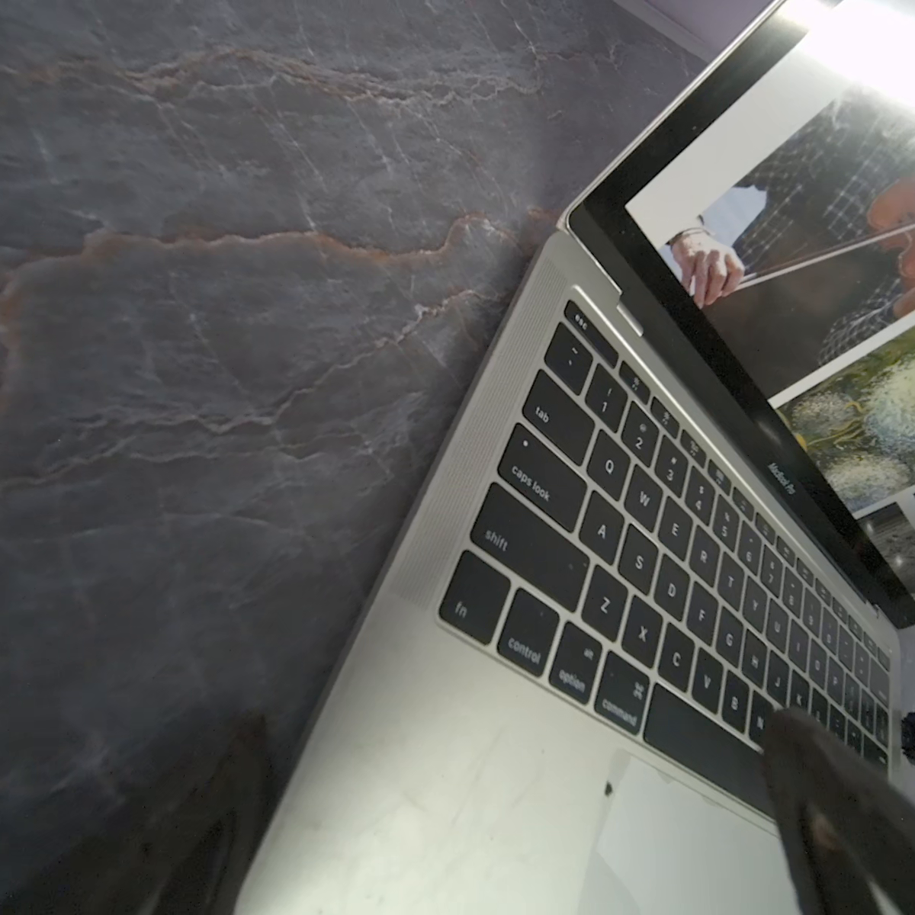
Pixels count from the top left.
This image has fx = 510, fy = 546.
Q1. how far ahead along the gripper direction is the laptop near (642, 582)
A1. About 0.069 m along the axis.

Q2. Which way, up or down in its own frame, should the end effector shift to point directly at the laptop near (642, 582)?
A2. The gripper should go down.

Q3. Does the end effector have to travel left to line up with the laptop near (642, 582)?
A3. no

